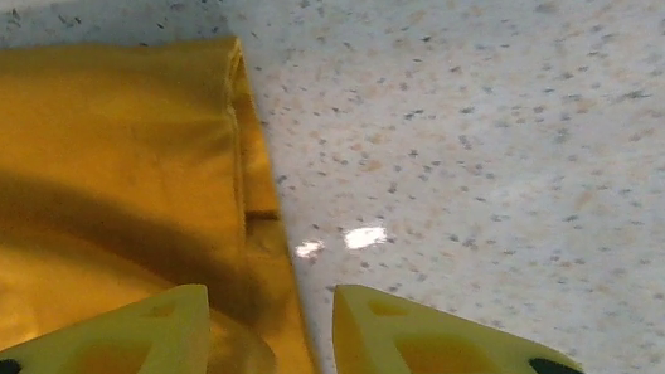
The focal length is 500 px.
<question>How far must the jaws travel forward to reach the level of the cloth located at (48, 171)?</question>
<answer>around 48 millimetres</answer>
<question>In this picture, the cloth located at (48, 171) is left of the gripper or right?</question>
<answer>left</answer>
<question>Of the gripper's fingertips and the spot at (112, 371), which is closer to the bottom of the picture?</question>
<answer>the spot at (112, 371)</answer>
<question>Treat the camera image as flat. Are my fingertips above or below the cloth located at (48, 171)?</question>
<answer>below</answer>
